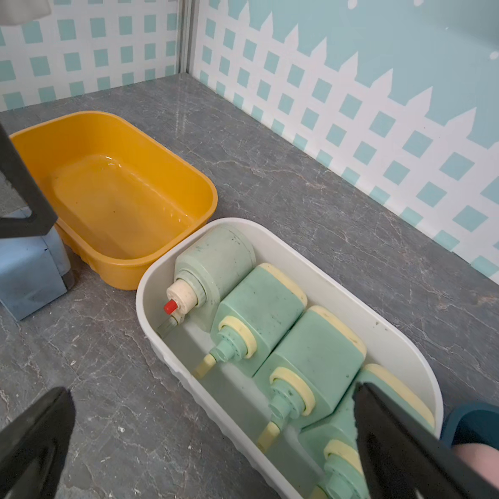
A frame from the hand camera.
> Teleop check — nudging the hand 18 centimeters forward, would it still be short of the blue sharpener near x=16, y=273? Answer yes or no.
no
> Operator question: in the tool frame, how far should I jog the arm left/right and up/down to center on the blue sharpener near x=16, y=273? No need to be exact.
It's 16 centimeters left and 3 centimeters down.
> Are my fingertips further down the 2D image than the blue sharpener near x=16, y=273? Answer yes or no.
Yes.
